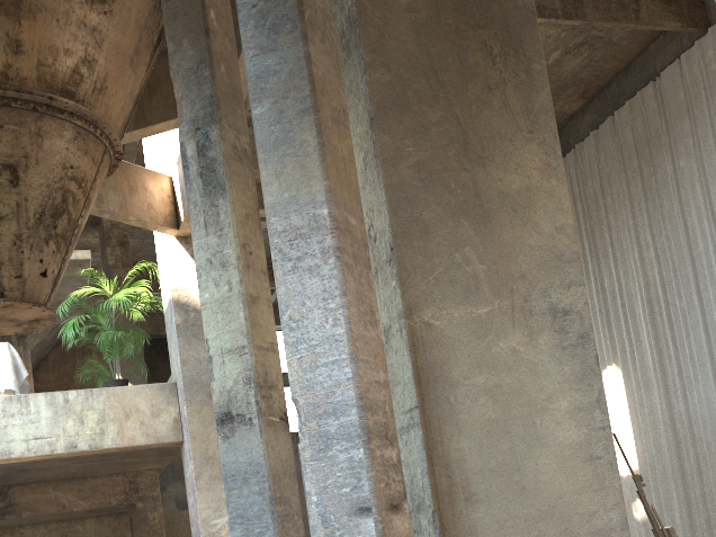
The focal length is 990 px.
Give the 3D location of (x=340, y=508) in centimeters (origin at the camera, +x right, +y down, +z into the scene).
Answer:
(-7, 96, 393)

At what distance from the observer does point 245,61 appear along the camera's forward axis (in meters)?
4.56

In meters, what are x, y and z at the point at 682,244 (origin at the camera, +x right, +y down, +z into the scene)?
(5.29, -0.40, 16.04)

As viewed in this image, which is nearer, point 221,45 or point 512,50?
point 512,50

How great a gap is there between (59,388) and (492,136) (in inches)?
931

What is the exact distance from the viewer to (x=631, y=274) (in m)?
17.4

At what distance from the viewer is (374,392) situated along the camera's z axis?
4.12m

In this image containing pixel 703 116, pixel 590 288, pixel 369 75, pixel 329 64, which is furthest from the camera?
pixel 590 288

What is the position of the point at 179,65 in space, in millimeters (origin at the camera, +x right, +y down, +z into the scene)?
(-1090, -1225, 6476)

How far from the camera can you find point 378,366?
422 cm

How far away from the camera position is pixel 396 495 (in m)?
4.05

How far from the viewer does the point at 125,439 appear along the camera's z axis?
11487mm

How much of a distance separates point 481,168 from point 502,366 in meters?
1.09

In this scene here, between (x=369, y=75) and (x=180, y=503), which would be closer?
(x=369, y=75)

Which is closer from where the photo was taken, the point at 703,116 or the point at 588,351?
the point at 588,351

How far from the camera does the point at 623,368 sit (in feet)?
57.8

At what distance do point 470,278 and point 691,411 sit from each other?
465 inches

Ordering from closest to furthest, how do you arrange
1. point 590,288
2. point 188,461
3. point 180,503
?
point 188,461, point 590,288, point 180,503

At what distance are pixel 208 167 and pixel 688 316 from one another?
11526 millimetres

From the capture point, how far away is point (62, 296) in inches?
600

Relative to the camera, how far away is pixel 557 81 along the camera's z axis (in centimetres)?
1797

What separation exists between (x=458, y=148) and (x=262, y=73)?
133 centimetres

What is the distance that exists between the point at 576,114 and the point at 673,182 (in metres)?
3.70
